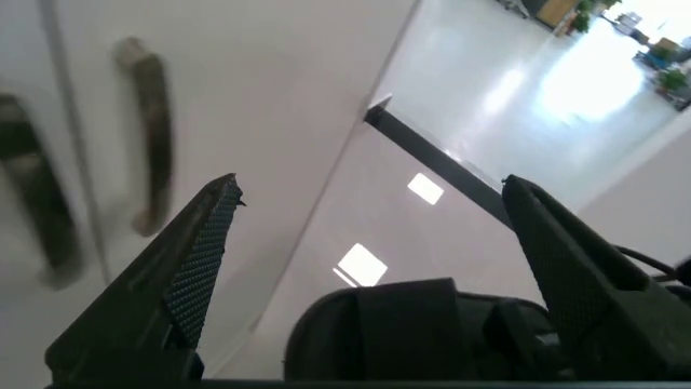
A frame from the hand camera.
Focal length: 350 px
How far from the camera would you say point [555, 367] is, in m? 0.227 m.
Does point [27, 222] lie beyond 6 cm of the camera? Yes.
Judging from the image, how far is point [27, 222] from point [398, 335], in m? 0.214 m.
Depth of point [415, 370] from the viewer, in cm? 23.7 cm.
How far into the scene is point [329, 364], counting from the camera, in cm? 24.6 cm.
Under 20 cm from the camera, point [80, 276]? Yes.
